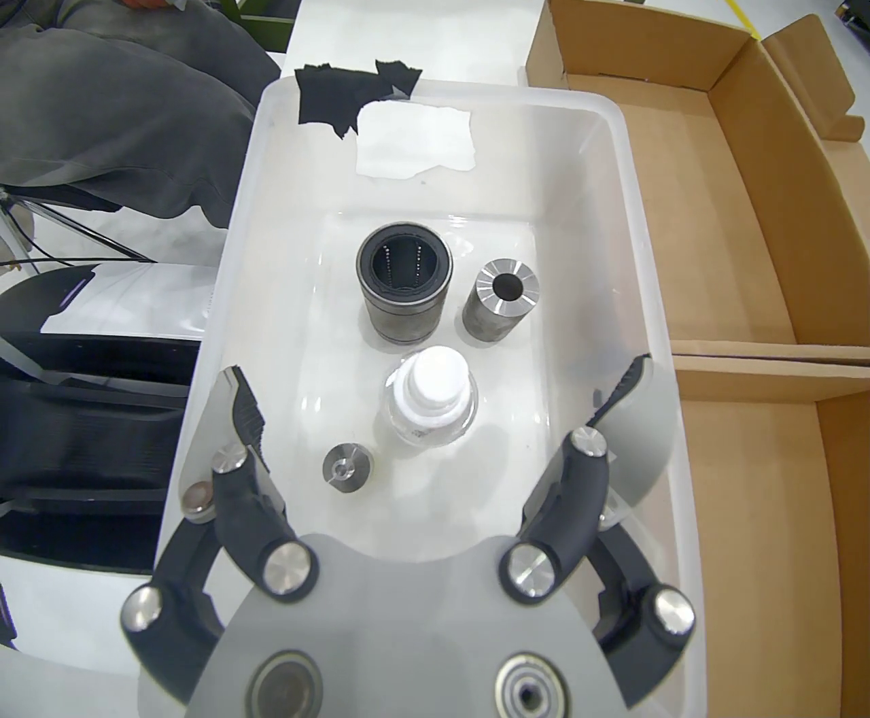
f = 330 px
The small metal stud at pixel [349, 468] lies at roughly 0.16 m from the camera.
